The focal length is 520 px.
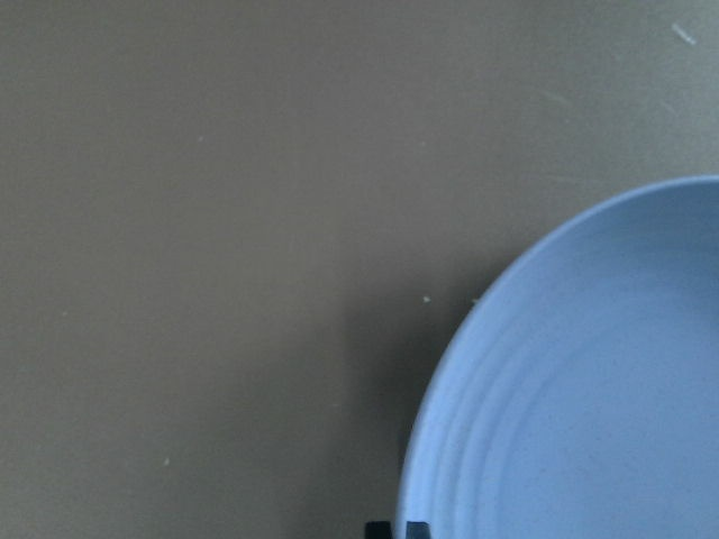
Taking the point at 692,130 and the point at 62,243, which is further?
the point at 692,130

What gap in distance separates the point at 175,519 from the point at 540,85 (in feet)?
0.621

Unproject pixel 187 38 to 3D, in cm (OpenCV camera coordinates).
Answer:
(-5.4, -7.3, 16.4)

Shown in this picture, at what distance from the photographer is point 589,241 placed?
6.70 inches

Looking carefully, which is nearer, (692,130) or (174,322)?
(174,322)

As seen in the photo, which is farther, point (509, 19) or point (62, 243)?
point (509, 19)

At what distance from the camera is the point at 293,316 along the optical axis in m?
0.170

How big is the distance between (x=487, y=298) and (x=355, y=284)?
0.043 metres

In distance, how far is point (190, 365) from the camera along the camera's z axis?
0.165m

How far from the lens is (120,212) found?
161mm

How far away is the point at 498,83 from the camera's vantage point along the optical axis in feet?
0.595

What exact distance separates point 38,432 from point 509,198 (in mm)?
169

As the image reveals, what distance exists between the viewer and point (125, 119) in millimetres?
161

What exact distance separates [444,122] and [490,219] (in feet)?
0.120

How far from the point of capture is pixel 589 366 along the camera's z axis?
17.8 centimetres

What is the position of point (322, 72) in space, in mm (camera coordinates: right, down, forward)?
(-12, -66, 171)

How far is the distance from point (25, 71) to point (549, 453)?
20.5 centimetres

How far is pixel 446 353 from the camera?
6.62 inches

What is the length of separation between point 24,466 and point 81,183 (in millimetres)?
87

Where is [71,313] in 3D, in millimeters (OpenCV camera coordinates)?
(-88, 13, 159)

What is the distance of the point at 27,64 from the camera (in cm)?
15.6
